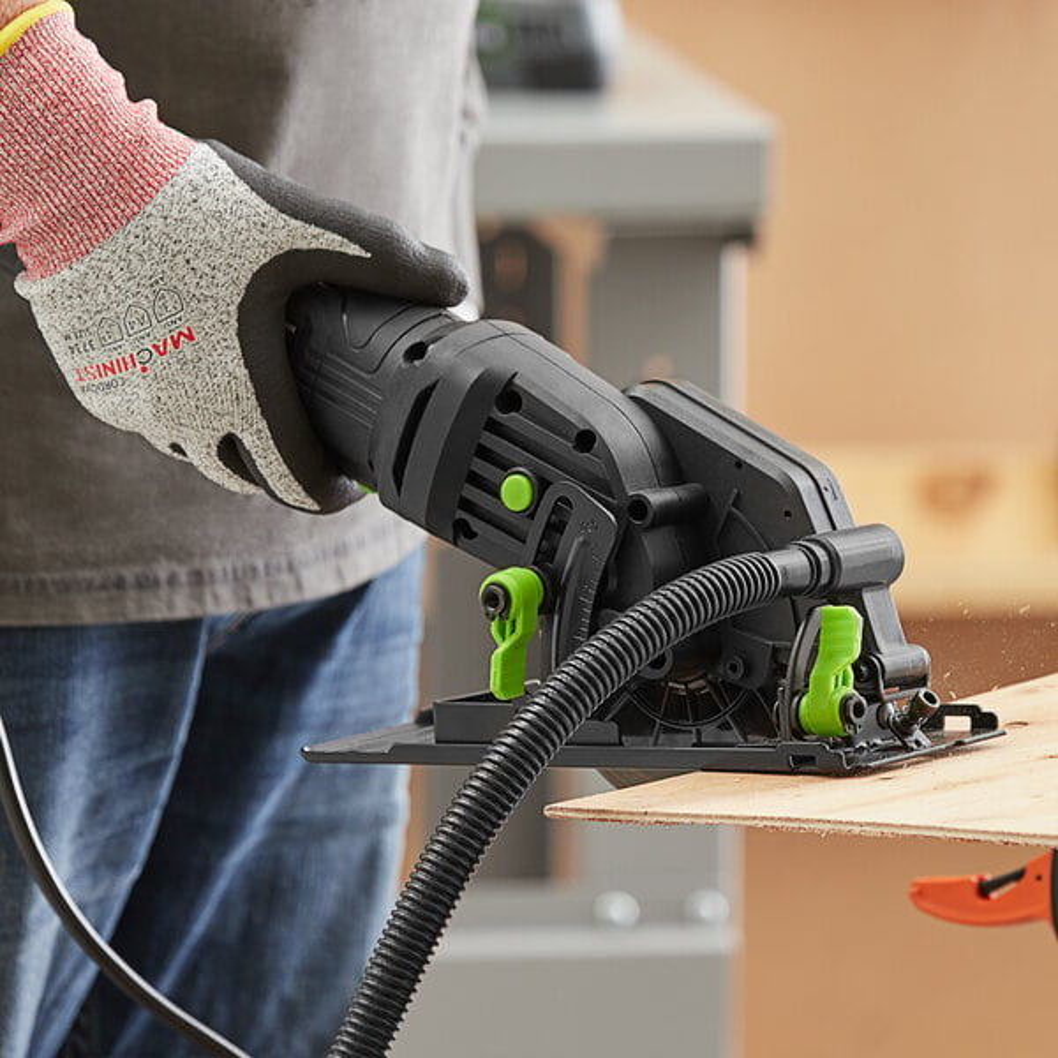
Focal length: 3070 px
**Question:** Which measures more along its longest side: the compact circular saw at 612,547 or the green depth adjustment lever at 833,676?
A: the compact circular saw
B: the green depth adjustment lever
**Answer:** A

